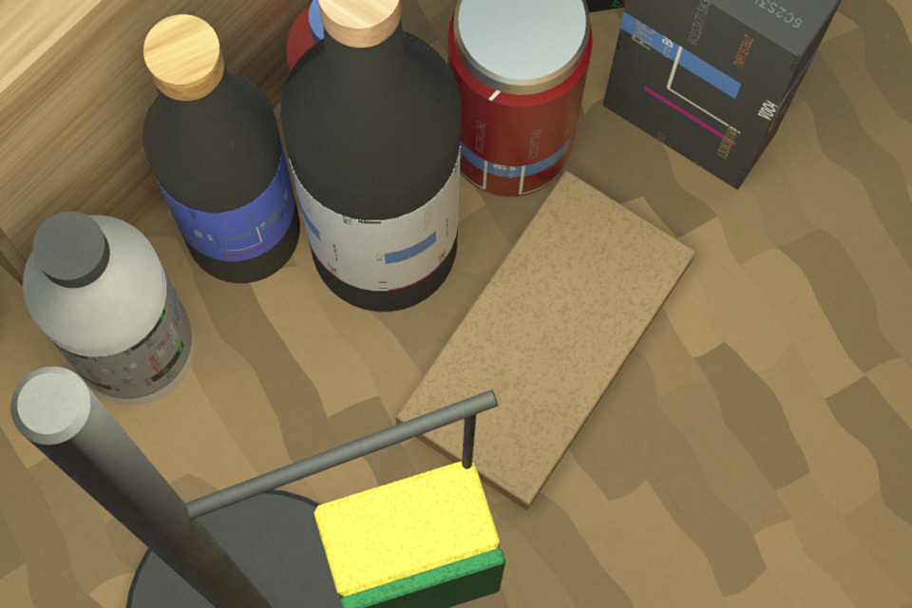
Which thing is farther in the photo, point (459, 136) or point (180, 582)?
point (180, 582)

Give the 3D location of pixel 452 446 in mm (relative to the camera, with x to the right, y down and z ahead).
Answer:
(-2, 70, 897)

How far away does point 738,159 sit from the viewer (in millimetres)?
919

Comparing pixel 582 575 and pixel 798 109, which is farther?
pixel 798 109

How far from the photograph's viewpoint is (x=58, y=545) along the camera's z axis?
2.963 ft

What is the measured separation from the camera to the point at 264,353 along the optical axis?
0.930 m

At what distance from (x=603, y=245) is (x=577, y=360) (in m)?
0.062

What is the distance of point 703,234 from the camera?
94.9cm

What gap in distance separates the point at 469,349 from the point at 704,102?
0.549 ft

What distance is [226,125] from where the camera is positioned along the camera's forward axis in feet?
2.543

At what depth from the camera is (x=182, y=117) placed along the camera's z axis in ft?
2.480

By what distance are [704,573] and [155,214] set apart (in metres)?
0.332

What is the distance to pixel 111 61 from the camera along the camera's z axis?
770 millimetres

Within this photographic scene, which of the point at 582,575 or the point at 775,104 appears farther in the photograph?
the point at 582,575

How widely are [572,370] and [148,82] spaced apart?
0.830ft

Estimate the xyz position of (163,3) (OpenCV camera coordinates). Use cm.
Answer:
(-12.3, -12.7, 76.9)

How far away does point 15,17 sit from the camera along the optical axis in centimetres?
72.1
